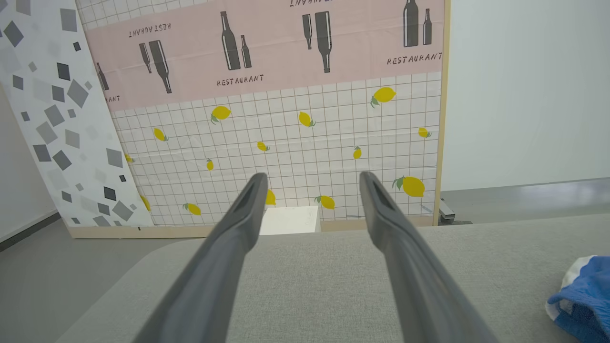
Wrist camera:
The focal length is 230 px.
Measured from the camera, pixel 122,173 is 40.4 in away.
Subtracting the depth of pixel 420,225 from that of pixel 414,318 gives -34.3 in.
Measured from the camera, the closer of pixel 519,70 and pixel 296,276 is pixel 296,276.
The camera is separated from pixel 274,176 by 37.1 in.
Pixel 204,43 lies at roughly 31.5 in from the camera.
